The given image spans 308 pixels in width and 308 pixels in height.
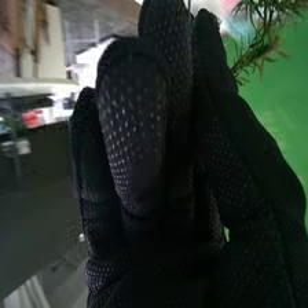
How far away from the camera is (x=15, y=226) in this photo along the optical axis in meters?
0.619

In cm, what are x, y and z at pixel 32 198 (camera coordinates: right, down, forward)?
(-52.2, 10.9, 65.2)

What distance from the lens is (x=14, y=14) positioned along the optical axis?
53.4 centimetres

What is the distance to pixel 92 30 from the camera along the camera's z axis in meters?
2.658

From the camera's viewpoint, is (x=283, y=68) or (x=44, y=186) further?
(x=283, y=68)

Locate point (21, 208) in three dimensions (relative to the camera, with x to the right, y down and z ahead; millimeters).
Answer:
(-547, 127, 627)

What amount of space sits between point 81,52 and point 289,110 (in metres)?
3.521

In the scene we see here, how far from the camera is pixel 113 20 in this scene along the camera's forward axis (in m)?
2.514

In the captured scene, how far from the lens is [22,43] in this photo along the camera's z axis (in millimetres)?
565

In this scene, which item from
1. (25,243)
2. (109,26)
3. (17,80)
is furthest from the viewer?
(109,26)

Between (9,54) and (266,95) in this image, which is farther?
(266,95)

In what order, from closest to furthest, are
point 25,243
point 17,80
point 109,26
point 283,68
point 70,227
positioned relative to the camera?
1. point 17,80
2. point 25,243
3. point 70,227
4. point 283,68
5. point 109,26

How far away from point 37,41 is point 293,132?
1.515 metres

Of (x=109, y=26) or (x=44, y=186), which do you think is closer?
(x=44, y=186)

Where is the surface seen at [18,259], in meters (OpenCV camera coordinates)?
(-0.563, 0.246, 0.634)

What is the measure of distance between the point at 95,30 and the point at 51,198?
2422 mm

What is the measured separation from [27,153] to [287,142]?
147.2 cm

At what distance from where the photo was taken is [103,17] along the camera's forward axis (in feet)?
7.817

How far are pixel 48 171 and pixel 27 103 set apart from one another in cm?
17.8

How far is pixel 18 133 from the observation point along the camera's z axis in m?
0.586

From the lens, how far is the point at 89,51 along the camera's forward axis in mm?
3200

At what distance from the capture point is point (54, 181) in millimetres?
722

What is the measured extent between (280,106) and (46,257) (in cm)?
145.2
